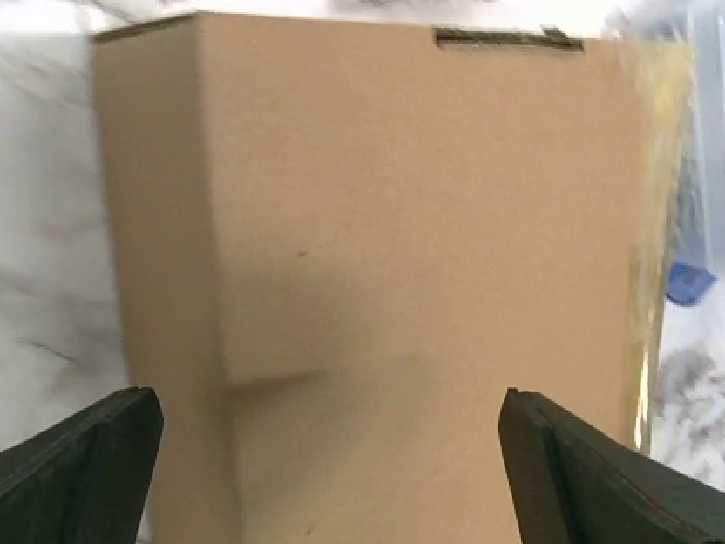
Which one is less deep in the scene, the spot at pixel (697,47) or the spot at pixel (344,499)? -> spot at pixel (344,499)
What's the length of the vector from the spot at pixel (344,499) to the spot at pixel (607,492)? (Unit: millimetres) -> 93
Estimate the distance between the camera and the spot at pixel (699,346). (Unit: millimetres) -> 427
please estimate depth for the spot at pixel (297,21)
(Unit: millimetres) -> 139
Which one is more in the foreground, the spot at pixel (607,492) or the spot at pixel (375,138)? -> spot at pixel (607,492)
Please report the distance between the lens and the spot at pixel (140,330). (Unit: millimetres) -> 178
